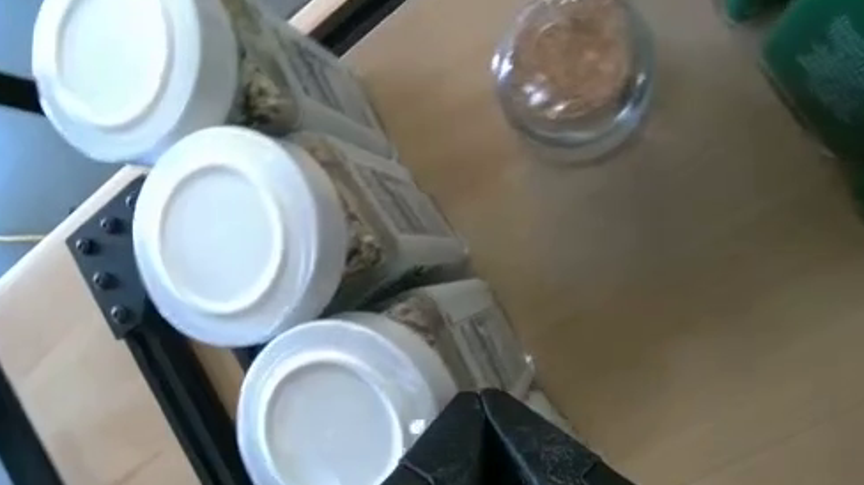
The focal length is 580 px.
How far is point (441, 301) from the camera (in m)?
0.149
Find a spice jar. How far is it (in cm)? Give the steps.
Pixel: (570, 66)
Opposite edges: (496, 78), (650, 78)
Size in pixels = 650 − 496 = 154 px
True size ≈ 3.7 cm
Depth = focal length × true size / size in pixels = 580 × 3.7 / 154 = 13.9 cm
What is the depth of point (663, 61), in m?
0.181
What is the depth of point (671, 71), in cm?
18.0
